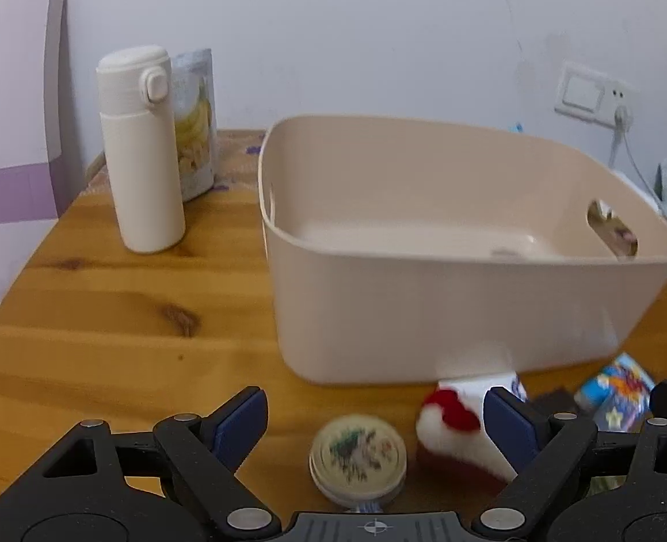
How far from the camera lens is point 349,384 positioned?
27.6cm

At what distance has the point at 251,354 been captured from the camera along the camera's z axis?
0.962ft

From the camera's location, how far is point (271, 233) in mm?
201

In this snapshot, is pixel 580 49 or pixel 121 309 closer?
pixel 121 309

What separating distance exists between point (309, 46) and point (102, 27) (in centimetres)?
32.5

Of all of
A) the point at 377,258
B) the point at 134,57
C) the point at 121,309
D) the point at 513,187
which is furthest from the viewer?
the point at 513,187

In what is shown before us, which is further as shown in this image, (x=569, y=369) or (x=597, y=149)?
(x=597, y=149)

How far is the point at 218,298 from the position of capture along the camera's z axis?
0.334 m

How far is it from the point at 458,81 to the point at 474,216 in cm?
29.8

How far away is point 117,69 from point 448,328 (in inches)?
11.59

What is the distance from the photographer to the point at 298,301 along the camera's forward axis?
0.218m

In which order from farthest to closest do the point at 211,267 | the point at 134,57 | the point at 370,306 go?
the point at 211,267
the point at 134,57
the point at 370,306

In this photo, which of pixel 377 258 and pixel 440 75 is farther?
pixel 440 75

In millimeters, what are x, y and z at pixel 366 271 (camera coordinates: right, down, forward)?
(15, 0, 197)

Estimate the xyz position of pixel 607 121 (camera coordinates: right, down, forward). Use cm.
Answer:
(47.7, -27.5, 61.5)

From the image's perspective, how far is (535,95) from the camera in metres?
0.600

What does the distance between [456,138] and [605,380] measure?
243mm

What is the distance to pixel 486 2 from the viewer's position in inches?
20.06

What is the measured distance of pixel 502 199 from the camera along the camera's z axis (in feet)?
1.328

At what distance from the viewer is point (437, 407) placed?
0.676 feet

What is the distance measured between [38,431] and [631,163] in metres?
0.948

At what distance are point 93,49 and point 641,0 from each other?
0.883 m

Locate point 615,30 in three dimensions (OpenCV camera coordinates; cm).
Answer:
(45.1, -41.0, 51.3)
